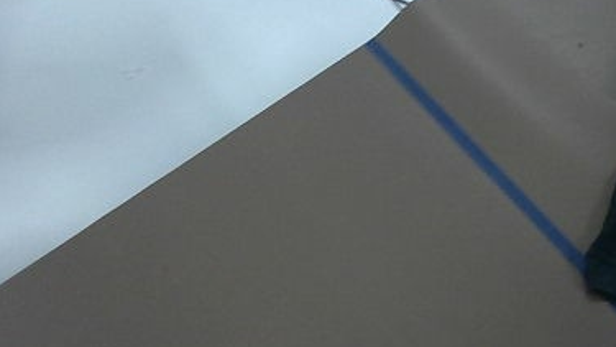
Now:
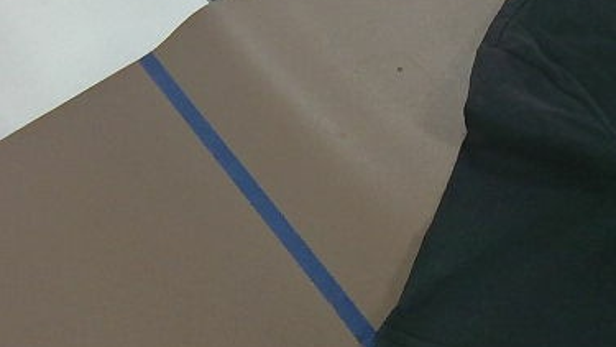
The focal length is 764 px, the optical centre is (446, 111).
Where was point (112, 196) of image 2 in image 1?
[359, 151]
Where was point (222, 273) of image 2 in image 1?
[454, 209]
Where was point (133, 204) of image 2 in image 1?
[377, 157]
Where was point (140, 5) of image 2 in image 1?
[334, 4]
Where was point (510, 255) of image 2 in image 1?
out of view
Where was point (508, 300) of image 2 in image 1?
out of view
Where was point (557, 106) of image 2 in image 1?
out of view
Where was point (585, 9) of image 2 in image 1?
out of view
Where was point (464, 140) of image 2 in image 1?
out of view
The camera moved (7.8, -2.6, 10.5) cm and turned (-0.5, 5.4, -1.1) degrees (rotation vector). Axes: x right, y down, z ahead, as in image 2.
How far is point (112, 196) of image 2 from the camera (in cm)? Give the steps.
In image 1: (359, 151)
Lens distortion: small
Corrected for the turn = (359, 151) rotated by (0.5, -5.4, 1.1) degrees = (284, 142)
Shift in x = 284 - 112 = 172 px
Pixels from centre = 284 - 446 = -162 px
Depth = (focal length · move right - pixels from centre · move ahead) / shift = (764 · 7.8 - (-162) · 10.5) / 172 = (5959.2 - (-1701)) / 172 = 7660.2 / 172 = 44.5 cm
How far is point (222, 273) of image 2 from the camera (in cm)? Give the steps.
In image 1: (454, 209)
Lens distortion: small
Corrected for the turn = (454, 209) rotated by (0.5, -5.4, 1.1) degrees = (380, 202)
Shift in x = 380 - 222 = 158 px
Pixels from centre = 380 - 446 = -66 px
Depth = (focal length · move right - pixels from centre · move ahead) / shift = (764 · 7.8 - (-66) · 10.5) / 158 = (5959.2 - (-693)) / 158 = 6652.2 / 158 = 42.1 cm
